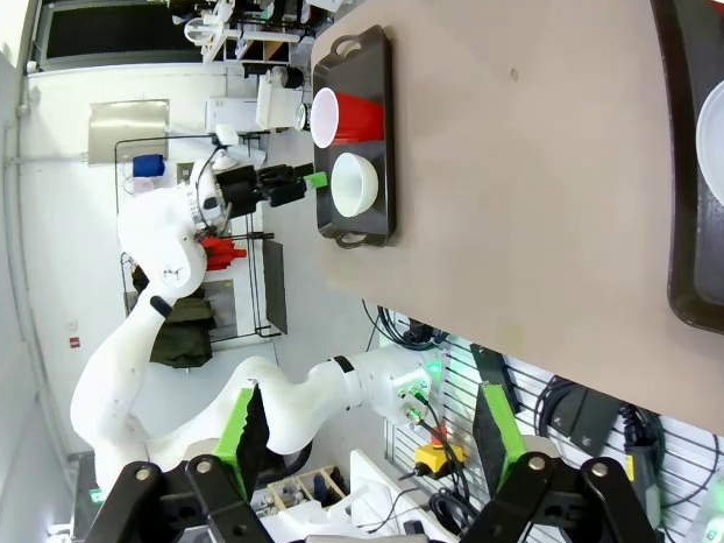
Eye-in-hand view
The camera sees pixel (186, 340) at a depth of 3.5 meters.
The camera sees pixel (243, 276) at a depth of 3.9 meters.
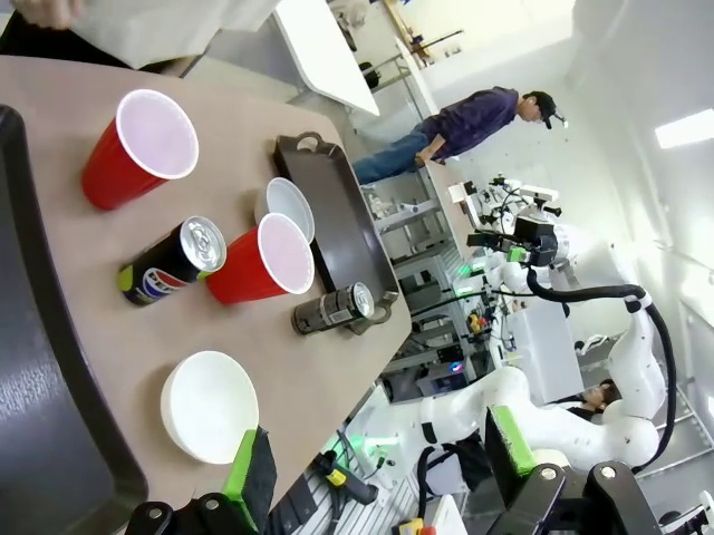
The camera sees pixel (79, 200) at a depth of 0.4 meters.
The camera sees pixel (123, 399) at a depth of 0.3 meters.
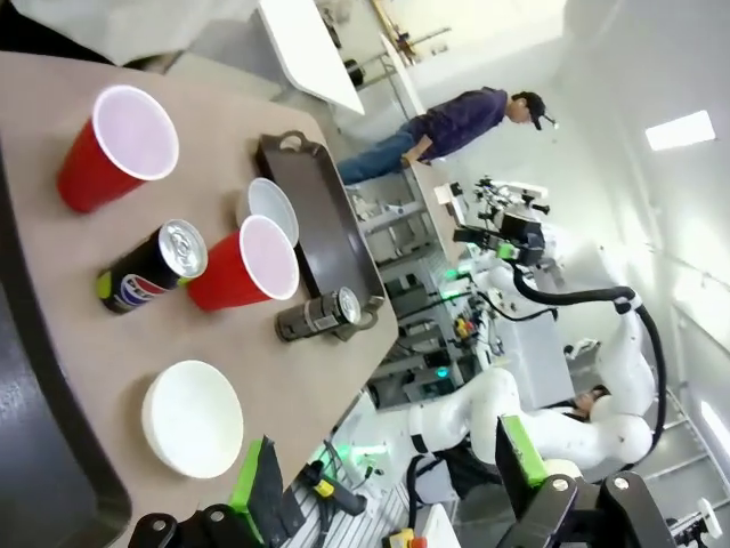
The camera sees pixel (40, 500) at a depth of 0.2 meters.
The camera sees pixel (266, 509) at a depth of 0.1 meters.
